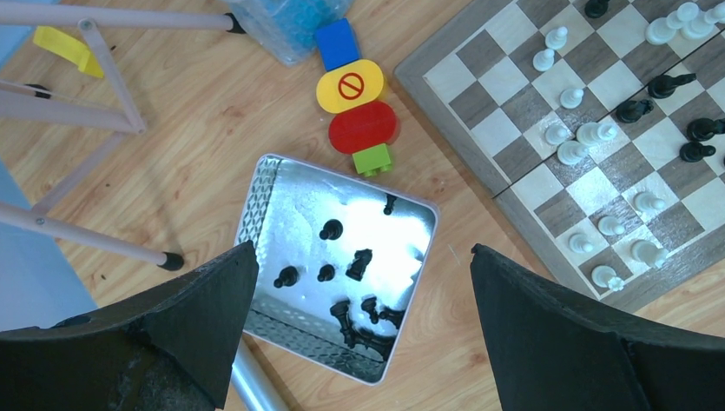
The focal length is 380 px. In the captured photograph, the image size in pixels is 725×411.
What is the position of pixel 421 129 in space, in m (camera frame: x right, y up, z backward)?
(0.056, 0.072, -0.356)

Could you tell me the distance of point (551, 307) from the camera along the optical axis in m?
0.087

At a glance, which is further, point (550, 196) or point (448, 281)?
point (448, 281)

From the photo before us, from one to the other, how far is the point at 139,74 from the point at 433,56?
1.072 feet

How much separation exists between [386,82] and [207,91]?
0.197m

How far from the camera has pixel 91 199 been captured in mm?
448

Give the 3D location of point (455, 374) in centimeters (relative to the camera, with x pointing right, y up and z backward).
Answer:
(9.1, -16.6, -36.5)

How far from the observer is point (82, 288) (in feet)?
1.537

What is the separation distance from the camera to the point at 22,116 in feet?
0.944

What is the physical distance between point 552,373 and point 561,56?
0.294 metres

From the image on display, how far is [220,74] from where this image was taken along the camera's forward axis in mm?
399

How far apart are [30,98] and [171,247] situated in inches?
7.59

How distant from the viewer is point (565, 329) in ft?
0.263

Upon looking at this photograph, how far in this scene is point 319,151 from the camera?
38.0 cm

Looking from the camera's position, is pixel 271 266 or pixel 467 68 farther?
pixel 271 266

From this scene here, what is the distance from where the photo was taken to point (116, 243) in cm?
34.5

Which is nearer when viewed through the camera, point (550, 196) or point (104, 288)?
point (550, 196)

